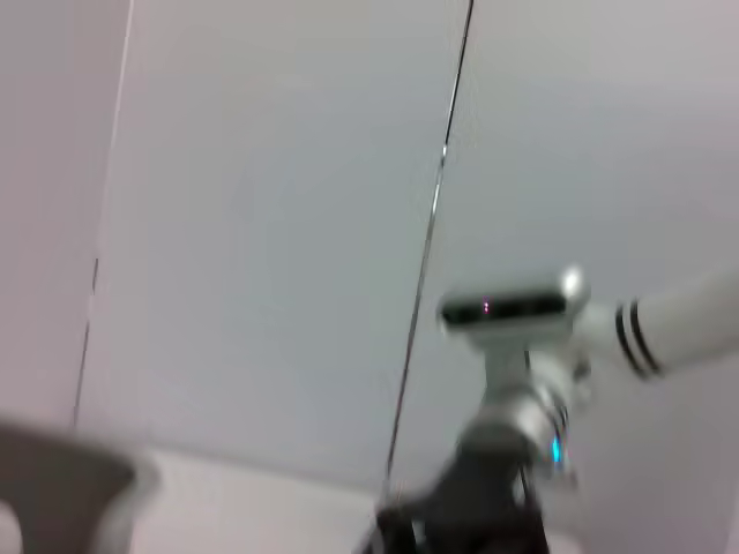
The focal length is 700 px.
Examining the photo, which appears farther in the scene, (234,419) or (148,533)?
(234,419)

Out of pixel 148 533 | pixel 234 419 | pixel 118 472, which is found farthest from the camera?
pixel 234 419

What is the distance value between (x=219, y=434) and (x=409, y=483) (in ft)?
0.765

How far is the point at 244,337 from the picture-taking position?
0.836 metres

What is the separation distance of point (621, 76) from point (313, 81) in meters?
0.337

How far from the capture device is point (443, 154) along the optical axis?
0.787 metres

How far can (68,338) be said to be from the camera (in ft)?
2.658

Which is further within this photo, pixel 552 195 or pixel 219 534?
pixel 552 195

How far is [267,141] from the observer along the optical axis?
2.670 ft

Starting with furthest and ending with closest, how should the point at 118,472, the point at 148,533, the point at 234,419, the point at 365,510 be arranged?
the point at 234,419, the point at 365,510, the point at 148,533, the point at 118,472

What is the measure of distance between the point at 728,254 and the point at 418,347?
349 mm

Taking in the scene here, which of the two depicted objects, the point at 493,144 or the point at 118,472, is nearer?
the point at 118,472

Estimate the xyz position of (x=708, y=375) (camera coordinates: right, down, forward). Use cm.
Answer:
(38.0, 10.3, 78.0)

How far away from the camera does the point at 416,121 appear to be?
0.789m

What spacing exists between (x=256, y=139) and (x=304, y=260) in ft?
0.494

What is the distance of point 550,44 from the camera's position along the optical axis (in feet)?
2.519

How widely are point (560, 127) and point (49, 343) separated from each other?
1.978 feet

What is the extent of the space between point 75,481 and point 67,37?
1.762ft

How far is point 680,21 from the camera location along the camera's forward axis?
2.474 feet

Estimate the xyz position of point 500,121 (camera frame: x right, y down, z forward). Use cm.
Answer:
(15.2, -17.7, 77.9)

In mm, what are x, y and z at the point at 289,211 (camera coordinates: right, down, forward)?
(-85, -82, 817)

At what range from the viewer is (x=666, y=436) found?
2.598 ft

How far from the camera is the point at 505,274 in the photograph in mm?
793
